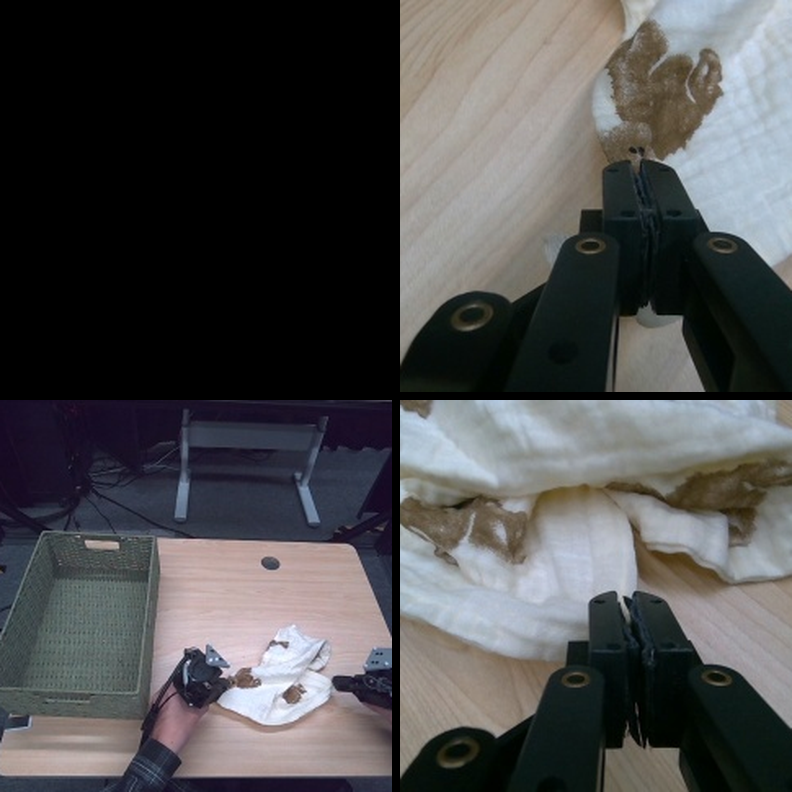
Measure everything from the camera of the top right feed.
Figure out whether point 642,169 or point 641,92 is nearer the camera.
point 642,169

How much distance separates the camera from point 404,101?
14.2 centimeters

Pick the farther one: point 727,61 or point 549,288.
point 727,61

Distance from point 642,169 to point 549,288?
6.0 centimeters

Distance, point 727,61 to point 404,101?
13.2 centimeters

